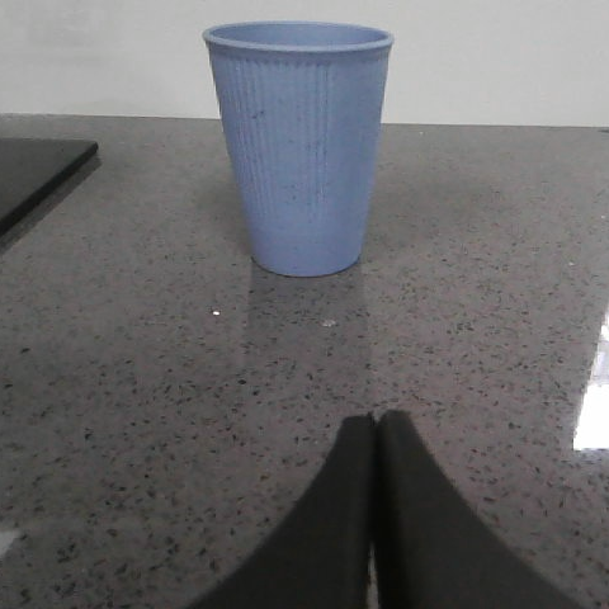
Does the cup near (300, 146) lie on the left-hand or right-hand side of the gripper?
Left.
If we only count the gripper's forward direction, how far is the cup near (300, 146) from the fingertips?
169 millimetres.
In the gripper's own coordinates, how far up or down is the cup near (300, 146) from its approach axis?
Up by 35 millimetres.
